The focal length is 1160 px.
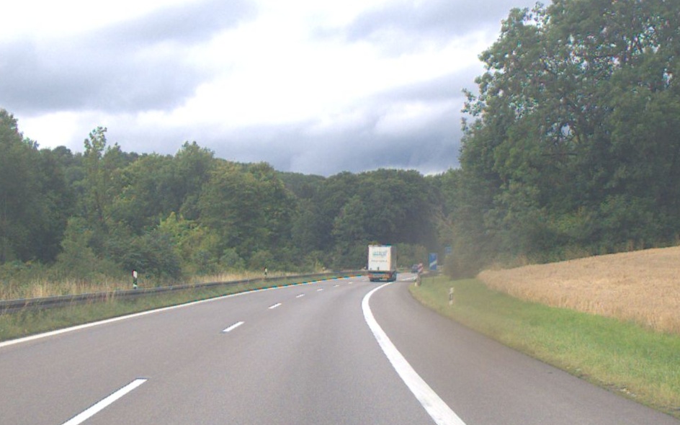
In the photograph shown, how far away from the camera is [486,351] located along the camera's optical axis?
2264 cm

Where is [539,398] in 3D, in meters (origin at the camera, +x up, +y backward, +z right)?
(-2.21, -14.37, 2.48)

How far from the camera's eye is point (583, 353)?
20.1m

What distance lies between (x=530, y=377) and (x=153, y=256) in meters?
43.8

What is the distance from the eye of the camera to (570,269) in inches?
2664

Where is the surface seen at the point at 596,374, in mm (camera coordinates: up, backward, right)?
(-2353, -17669, 3918)

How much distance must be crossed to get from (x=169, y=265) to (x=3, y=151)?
23425mm

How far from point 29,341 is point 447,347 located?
8524mm

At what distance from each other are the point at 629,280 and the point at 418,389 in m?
39.4

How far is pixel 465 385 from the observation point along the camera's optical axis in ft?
52.7

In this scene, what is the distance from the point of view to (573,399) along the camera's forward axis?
14.3 meters

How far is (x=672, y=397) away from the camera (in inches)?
555

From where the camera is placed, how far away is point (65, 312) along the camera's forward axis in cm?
3121

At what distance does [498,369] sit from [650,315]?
18810 mm

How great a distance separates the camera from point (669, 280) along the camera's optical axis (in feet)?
160

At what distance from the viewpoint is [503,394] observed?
14.9 m

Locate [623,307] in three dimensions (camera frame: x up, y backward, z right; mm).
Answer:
(-3078, -39341, 9611)
